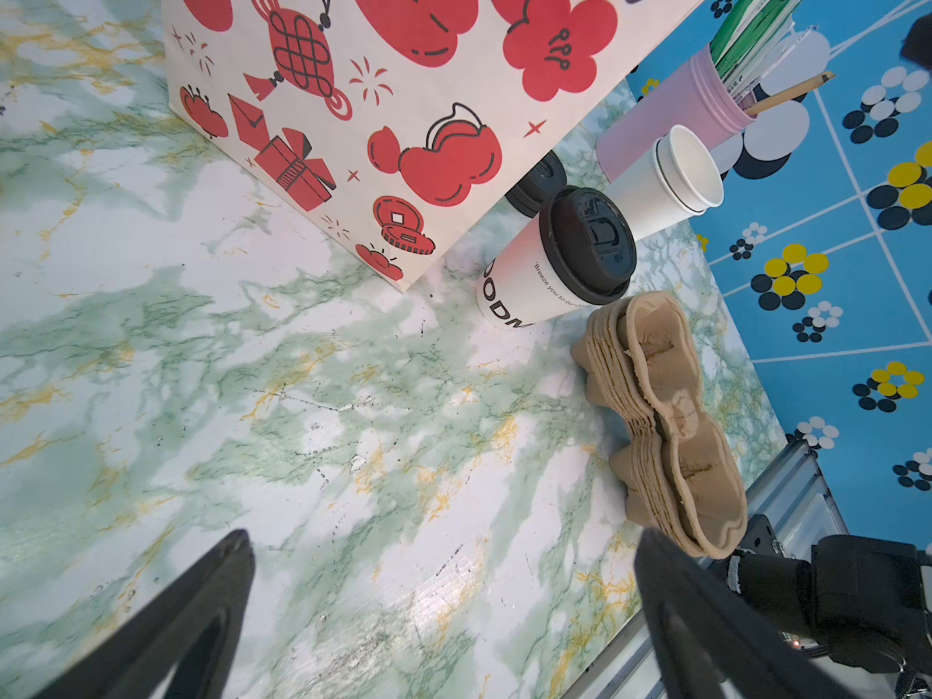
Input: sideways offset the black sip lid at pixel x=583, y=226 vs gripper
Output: 9.9 cm right
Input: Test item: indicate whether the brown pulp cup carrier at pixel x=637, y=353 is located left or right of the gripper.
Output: Right
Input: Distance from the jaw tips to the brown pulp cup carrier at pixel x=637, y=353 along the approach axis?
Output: 21.7 cm
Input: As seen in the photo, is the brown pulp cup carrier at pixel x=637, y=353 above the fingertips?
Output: Yes
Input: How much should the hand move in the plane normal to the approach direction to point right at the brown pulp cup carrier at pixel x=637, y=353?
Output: 16.6 cm right and 7.9 cm down
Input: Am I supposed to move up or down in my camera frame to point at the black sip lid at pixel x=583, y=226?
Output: Up
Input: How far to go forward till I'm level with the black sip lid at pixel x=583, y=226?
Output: 20.3 cm
